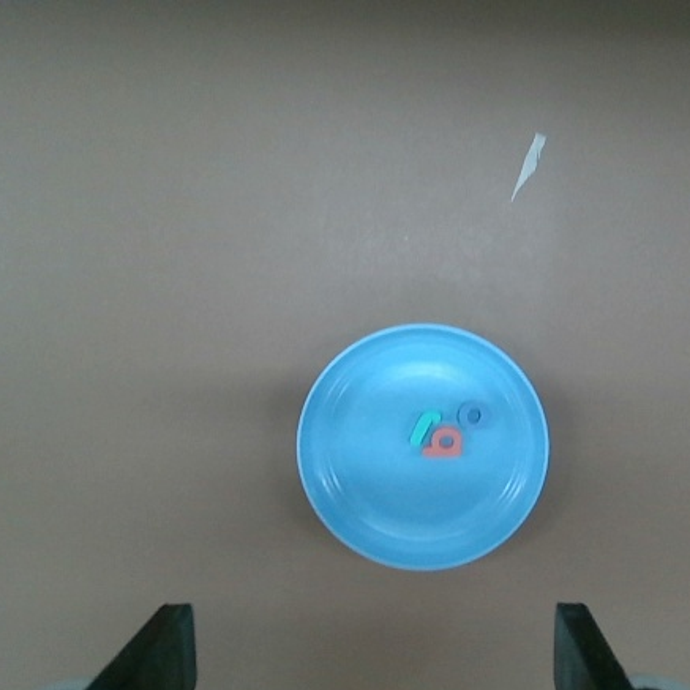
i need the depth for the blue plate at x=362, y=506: 50.4 cm.
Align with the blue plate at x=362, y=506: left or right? Left.
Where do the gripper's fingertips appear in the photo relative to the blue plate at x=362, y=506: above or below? Below.
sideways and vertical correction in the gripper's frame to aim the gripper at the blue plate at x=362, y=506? 3.4 cm left, 6.6 cm down.
